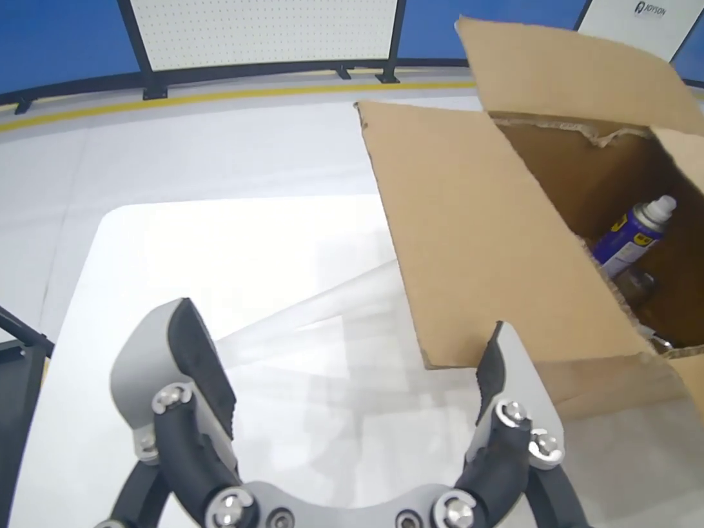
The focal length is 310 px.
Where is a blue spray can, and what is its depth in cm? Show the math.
Position in the image: (632, 234)
Opposite edges: (622, 218), (650, 248)
Apparent size = √((650 − 622)² + (248 − 218)²) = 41 px
Actual size ≈ 4.3 cm
Depth = focal length × actual size / apparent size = 310 × 4.3 / 41 = 32.5 cm
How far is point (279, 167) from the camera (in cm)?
143.9
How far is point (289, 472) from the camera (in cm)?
24.7
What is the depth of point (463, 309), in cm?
14.3
